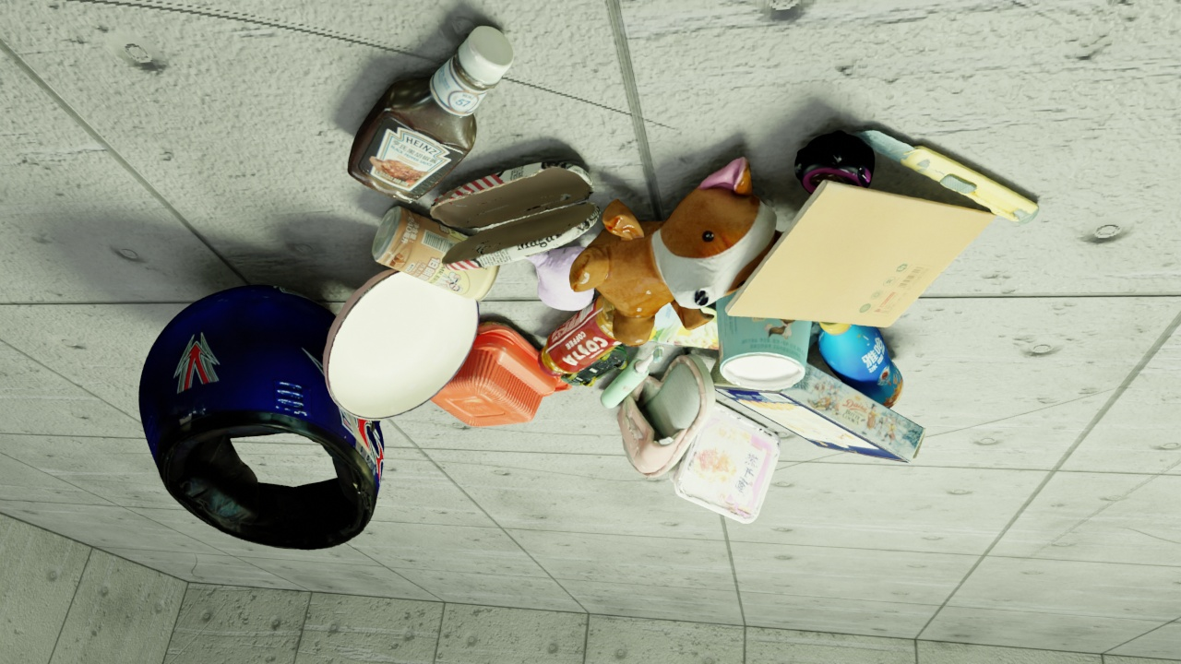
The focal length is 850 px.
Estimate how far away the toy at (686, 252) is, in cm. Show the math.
Edge pixels: (570, 288), (776, 218)
True span ≈ 19.3 cm
Span in the image = sqrt((776 - 570)^2 + (288 - 218)^2) = 218 px
Distance from the camera = focal length * true span / span in the image = 850 * 19.3 / 218 = 75.3 cm
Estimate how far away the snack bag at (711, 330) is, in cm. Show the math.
Edge pixels: (656, 321), (779, 321)
True span ≈ 13.6 cm
Span in the image = 779 - 656 = 123 px
Distance from the camera = focal length * true span / span in the image = 850 * 13.6 / 123 = 94.0 cm
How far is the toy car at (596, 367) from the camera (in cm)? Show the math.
Edge pixels: (569, 384), (628, 351)
True span ≈ 8.3 cm
Span in the image = sqrt((628 - 569)^2 + (384 - 351)^2) = 68 px
Distance from the camera = focal length * true span / span in the image = 850 * 8.3 / 68 = 103.8 cm
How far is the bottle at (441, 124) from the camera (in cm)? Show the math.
Edge pixels: (497, 29), (376, 191)
True span ≈ 16.0 cm
Span in the image = sqrt((497 - 376)^2 + (191 - 29)^2) = 202 px
Distance from the camera = focal length * true span / span in the image = 850 * 16.0 / 202 = 67.3 cm
